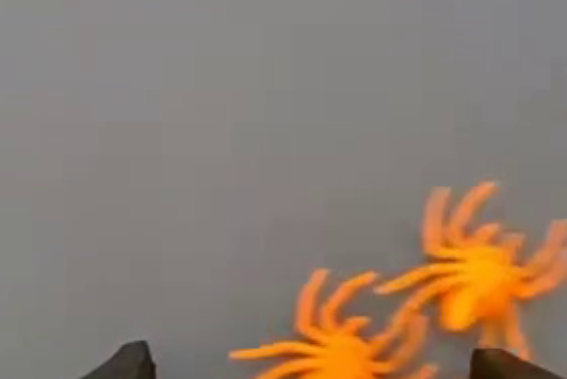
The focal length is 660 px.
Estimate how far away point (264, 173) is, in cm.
13.3
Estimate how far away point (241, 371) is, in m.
0.126
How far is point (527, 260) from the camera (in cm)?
12.6
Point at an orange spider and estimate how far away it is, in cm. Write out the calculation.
Position in the image: (476, 278)
Edges: (422, 234), (542, 293)
Apparent span = √((542 − 422)² + (293 − 234)²) = 134 px
Actual span ≈ 2.5 cm
Depth = focal length × actual span ÷ apparent span = 660 × 2.5 ÷ 134 = 12.3 cm
